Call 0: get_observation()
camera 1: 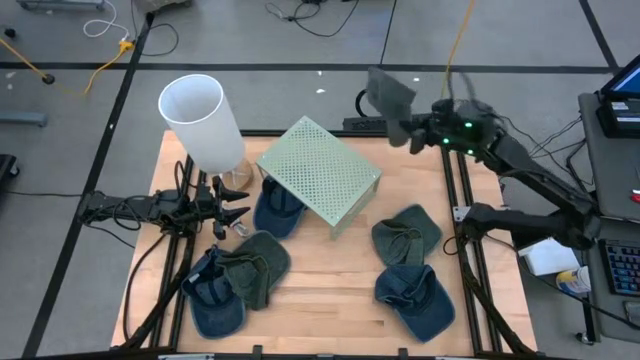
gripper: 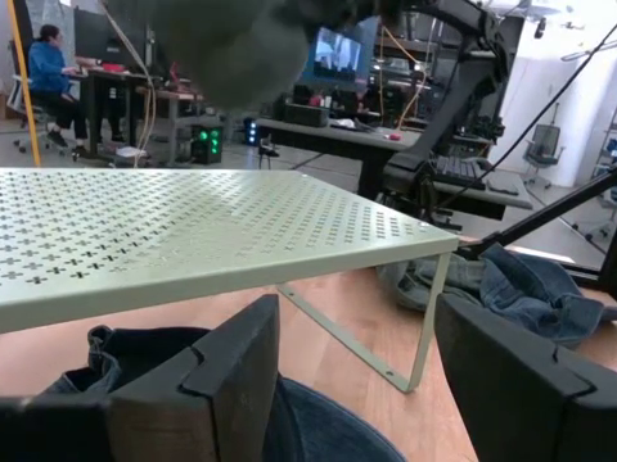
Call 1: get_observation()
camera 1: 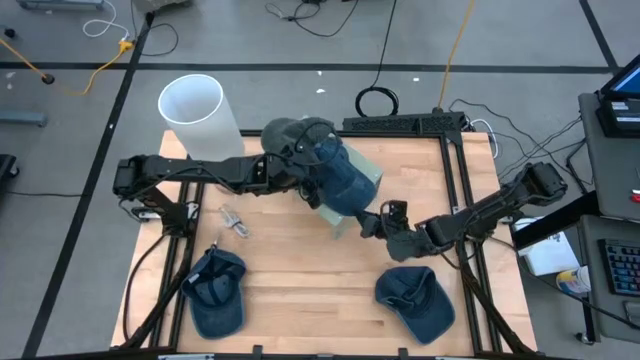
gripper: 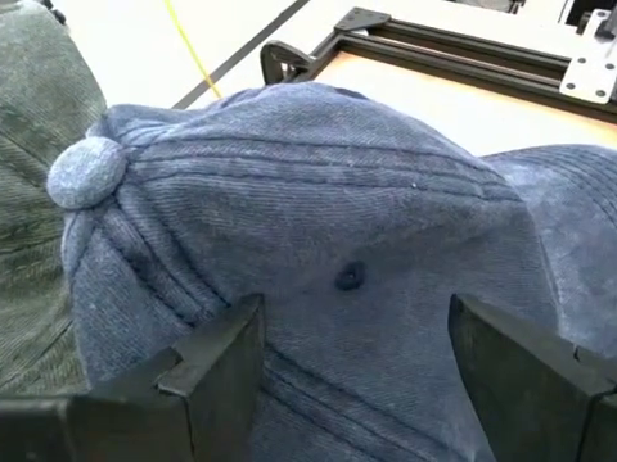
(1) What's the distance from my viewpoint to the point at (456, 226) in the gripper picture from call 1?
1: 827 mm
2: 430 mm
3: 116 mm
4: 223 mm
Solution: 3: 116 mm
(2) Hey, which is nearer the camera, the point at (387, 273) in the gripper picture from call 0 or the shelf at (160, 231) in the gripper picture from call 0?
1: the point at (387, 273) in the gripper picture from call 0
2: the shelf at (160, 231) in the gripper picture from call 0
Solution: 2: the shelf at (160, 231) in the gripper picture from call 0
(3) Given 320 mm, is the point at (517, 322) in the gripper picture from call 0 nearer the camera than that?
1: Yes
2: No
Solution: 2: No
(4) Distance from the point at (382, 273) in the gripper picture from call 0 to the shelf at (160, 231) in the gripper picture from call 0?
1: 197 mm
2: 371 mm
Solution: 2: 371 mm
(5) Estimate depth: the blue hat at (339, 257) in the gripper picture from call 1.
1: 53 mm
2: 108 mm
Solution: 2: 108 mm
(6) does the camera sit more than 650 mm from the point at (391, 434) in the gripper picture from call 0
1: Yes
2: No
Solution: 2: No
